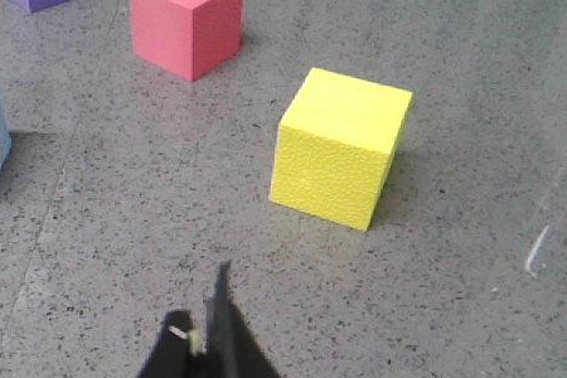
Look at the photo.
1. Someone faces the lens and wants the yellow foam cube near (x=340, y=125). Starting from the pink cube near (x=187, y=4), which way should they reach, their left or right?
left
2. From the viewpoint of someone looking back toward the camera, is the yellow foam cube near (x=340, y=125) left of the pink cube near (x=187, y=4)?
yes
